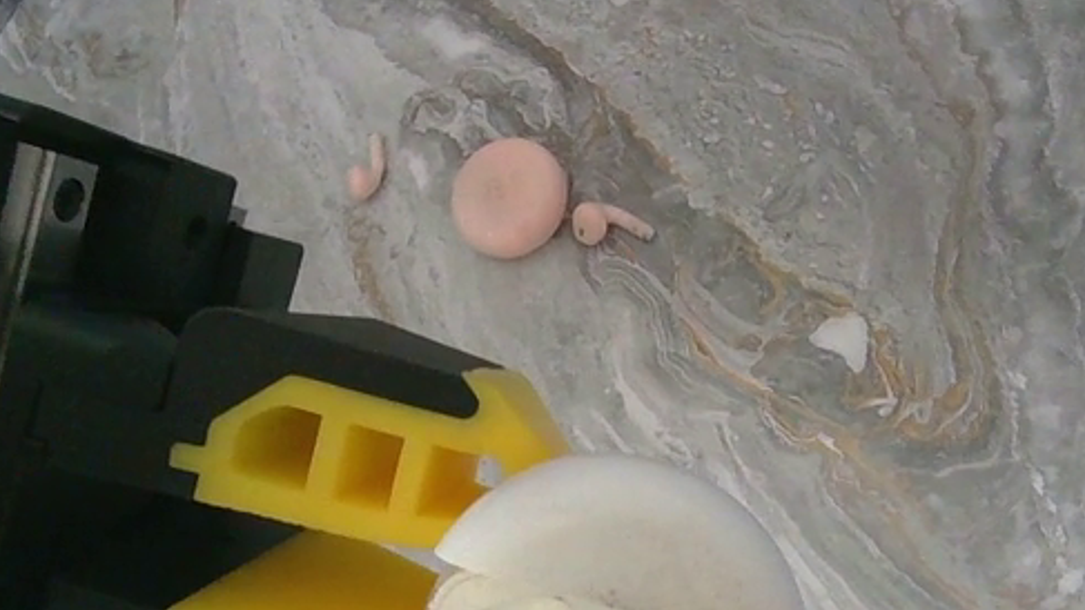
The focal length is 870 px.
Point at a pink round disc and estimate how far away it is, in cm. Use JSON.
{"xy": [511, 185], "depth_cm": 35.0}
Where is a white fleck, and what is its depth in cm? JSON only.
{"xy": [843, 332], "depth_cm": 30.9}
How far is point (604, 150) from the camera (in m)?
0.358
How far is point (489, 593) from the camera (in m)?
0.115
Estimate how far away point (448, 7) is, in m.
0.403
